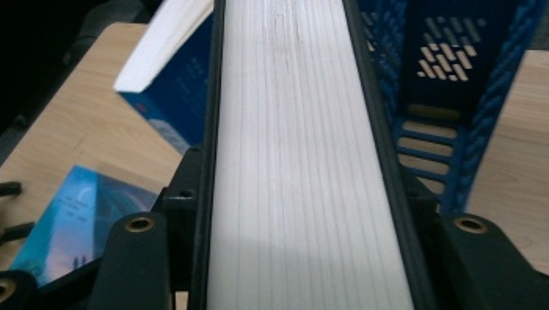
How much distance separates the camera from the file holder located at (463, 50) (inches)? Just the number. 13
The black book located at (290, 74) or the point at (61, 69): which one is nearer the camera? black book located at (290, 74)
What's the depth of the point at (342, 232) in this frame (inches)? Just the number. 3
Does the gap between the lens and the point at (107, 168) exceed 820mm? No
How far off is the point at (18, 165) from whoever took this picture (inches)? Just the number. 23
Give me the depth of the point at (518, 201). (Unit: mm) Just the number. 359
